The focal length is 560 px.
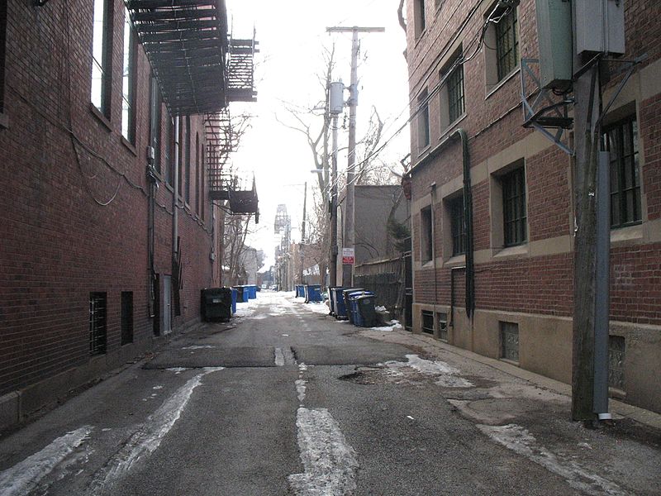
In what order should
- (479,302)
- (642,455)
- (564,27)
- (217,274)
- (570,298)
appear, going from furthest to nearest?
(217,274), (479,302), (570,298), (564,27), (642,455)

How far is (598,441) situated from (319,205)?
39.3 meters

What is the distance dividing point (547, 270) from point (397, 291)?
36.8 ft

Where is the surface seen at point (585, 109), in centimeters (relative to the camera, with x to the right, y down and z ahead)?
(260, -141, 570)

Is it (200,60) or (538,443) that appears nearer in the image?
(538,443)

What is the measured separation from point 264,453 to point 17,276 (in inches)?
133

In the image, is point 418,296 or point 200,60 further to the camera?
point 418,296

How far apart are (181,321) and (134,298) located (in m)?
5.53

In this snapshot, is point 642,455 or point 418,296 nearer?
point 642,455

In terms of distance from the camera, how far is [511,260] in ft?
30.9

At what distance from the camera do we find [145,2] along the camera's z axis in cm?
998

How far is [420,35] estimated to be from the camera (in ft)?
50.0

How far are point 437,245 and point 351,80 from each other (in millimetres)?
11006

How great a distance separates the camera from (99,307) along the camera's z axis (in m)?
9.08

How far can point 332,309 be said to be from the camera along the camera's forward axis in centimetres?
2367

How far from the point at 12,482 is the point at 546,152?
24.7 ft

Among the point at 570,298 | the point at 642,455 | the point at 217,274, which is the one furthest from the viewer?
the point at 217,274

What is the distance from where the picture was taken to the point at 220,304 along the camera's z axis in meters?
20.7

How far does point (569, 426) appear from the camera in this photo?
5.43 metres

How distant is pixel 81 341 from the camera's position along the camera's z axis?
7.89 meters

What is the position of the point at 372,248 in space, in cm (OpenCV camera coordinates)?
(254, 3, 3397)

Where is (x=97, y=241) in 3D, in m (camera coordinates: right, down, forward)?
(-3.64, -0.10, 8.73)

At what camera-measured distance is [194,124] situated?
20125 millimetres
